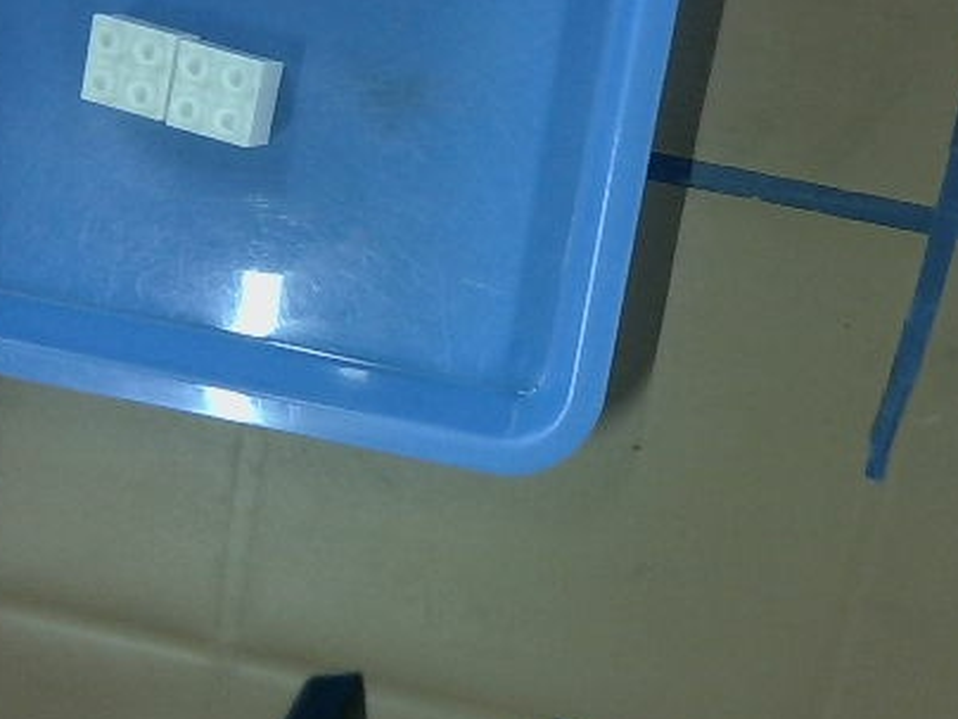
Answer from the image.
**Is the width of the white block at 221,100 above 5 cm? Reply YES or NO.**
NO.

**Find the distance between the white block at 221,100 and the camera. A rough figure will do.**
About 40 cm.

